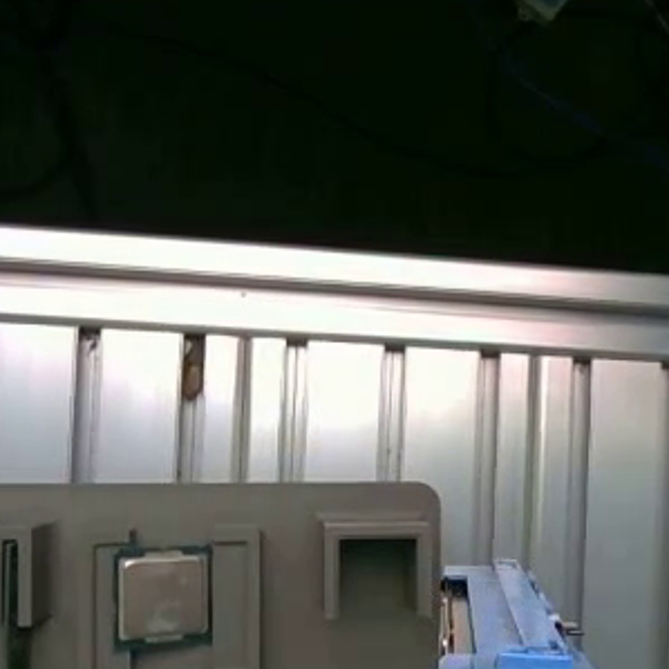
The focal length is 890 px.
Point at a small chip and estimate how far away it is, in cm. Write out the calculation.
Location: (159, 582)
Edge pixels: (163, 551), (163, 641)
Apparent size = 641 - 551 = 90 px
Real size ~ 3.4 cm
Distance from the camera = focal length * real size / apparent size = 890 * 3.4 / 90 = 33.6 cm
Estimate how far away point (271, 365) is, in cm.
35.7
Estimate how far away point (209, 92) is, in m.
1.165
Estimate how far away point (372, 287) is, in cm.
36.3
